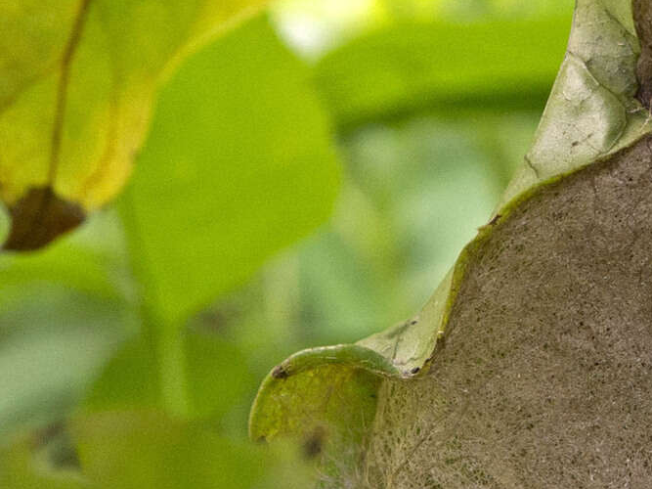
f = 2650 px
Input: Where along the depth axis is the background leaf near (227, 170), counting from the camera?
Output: 22.9 centimetres.
